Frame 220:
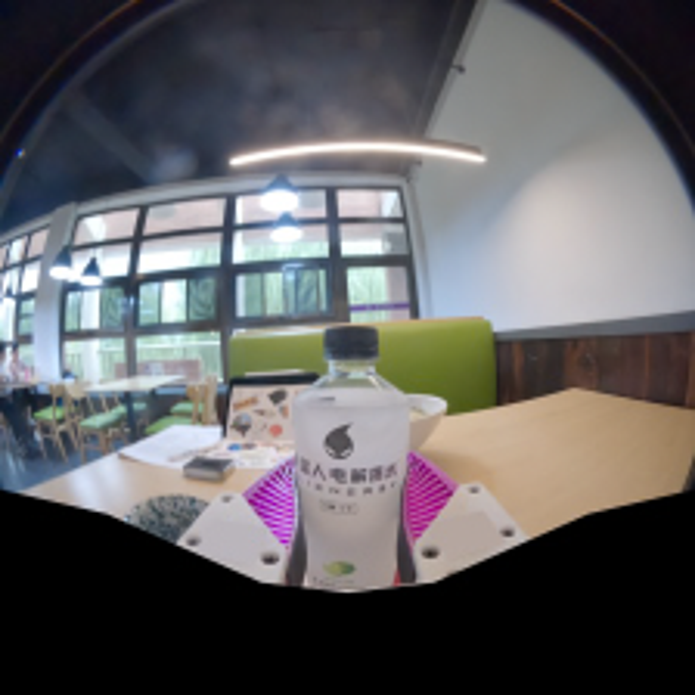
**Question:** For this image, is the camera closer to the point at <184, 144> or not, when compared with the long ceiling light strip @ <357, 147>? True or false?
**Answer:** False.

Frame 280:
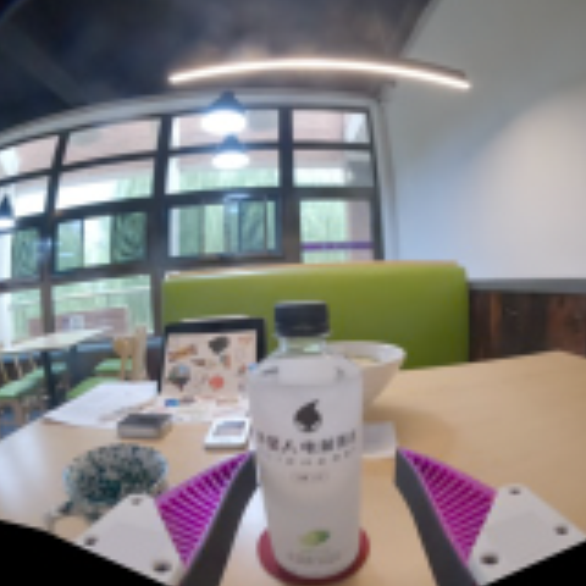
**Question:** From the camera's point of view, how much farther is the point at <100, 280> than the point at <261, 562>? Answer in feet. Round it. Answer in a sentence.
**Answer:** From the camera, the point at <100, 280> is more distant than the point at <261, 562> by 9 feet.

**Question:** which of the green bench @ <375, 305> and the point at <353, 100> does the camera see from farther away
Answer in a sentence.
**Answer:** Of the green bench @ <375, 305> and the point at <353, 100>, the camera is farther from the point at <353, 100>.

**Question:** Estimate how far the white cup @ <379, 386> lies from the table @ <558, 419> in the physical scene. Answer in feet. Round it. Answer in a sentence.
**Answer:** The distance of the table @ <558, 419> from the white cup @ <379, 386> is about 1 foot.

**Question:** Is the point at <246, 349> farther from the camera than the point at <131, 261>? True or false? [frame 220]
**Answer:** False.

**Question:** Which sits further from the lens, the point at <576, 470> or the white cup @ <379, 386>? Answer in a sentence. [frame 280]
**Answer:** Between the white cup @ <379, 386> and the point at <576, 470>, the greater distance from the camera belongs to the white cup @ <379, 386>.

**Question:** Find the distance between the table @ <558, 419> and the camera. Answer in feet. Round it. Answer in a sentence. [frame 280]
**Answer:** Along the camera's viewing axis, the table @ <558, 419> is 1 foot out.

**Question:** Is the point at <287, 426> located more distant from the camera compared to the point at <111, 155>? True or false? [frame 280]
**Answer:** False.

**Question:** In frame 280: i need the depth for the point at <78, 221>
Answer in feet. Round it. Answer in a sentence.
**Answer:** The camera is separated from the point at <78, 221> by 9 feet.

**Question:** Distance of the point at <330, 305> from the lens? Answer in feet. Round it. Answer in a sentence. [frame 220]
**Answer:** The estimated depth of the point at <330, 305> from the camera is 10 feet.

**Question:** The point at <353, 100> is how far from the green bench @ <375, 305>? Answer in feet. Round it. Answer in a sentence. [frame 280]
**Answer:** The distance separating the green bench @ <375, 305> and the point at <353, 100> is roughly 9 feet.

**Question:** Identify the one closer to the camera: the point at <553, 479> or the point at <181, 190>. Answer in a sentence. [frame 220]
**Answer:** Comparing the point at <553, 479> with the point at <181, 190>, the nearer to the camera is the point at <553, 479>.

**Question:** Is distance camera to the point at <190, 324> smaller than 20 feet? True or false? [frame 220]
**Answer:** True.

